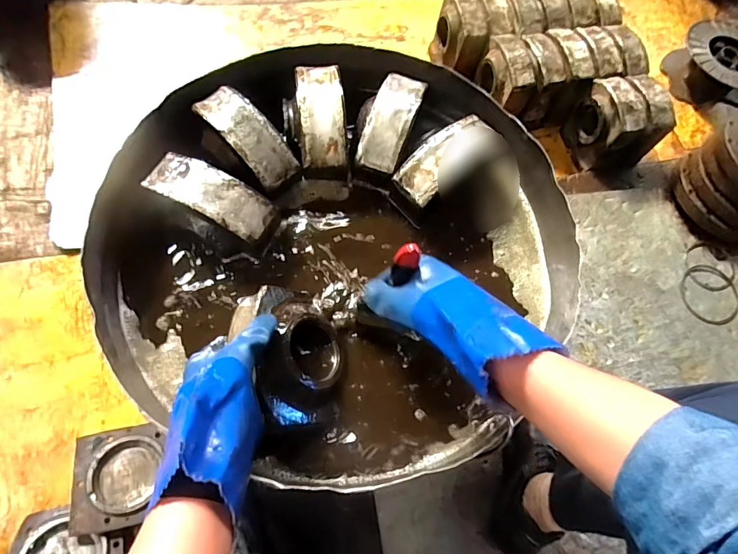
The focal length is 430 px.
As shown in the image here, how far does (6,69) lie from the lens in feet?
3.676

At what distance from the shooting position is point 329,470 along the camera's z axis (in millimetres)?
496

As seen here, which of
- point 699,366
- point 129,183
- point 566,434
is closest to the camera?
point 566,434

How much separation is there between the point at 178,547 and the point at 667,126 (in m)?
1.153

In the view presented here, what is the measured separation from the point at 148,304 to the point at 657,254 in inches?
41.60

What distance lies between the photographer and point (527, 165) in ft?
2.015

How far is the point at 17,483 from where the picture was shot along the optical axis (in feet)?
2.567

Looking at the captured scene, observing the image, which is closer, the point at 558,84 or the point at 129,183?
the point at 129,183

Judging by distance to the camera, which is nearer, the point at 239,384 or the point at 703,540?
the point at 703,540

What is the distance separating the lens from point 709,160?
3.168ft

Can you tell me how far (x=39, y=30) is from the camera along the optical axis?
1142 mm

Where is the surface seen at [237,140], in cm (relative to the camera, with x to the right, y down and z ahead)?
(-17.0, -17.5, 55.6)

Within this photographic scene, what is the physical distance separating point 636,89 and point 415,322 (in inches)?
35.98

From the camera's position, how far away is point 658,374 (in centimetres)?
92.9

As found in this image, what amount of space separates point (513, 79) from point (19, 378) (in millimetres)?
1211

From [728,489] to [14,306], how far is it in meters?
1.123

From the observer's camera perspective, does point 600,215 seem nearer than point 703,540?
No

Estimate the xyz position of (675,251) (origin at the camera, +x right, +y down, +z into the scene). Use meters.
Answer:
(0.720, -0.060, 1.015)

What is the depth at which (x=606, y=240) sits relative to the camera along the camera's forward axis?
39.60 inches

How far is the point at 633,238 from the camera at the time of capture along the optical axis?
101.4 centimetres

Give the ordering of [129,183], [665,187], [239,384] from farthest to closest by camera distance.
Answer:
[665,187] → [129,183] → [239,384]

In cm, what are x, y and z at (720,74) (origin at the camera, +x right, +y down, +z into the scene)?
(94.2, -54.3, 115.7)

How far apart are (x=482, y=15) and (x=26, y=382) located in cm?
128.0
